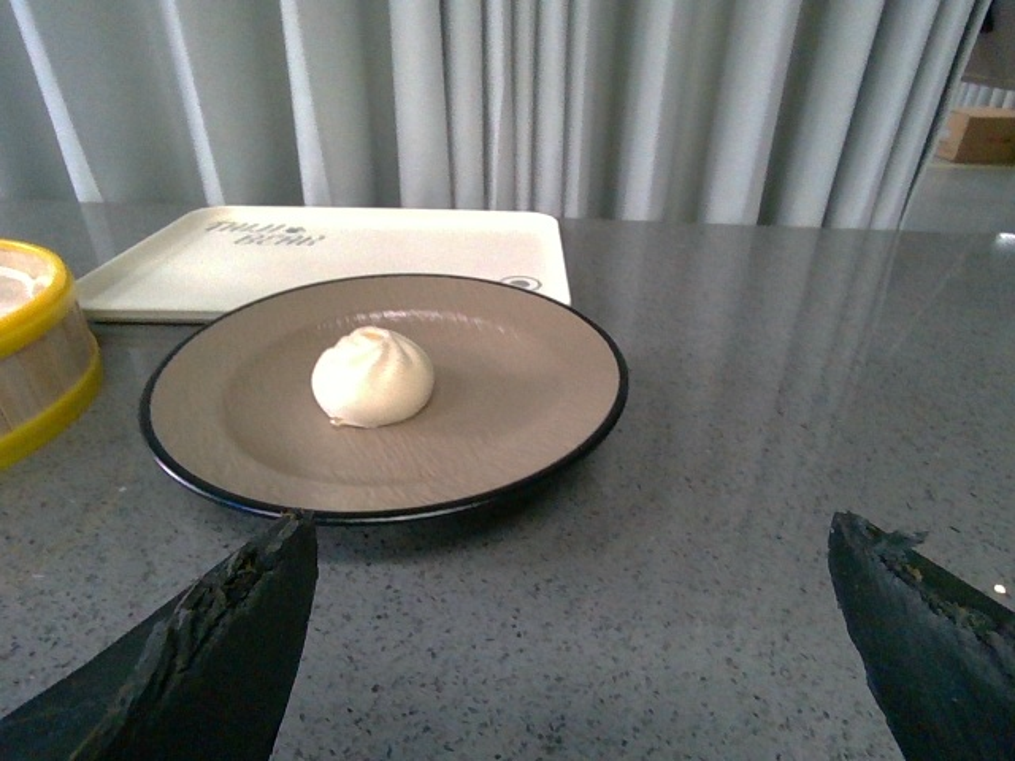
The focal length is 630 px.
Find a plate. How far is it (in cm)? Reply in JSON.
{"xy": [530, 389], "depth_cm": 32.5}
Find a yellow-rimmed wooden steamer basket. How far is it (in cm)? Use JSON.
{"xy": [51, 368], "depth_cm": 32.5}
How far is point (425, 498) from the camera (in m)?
0.225
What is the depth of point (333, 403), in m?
0.292
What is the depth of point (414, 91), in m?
0.637
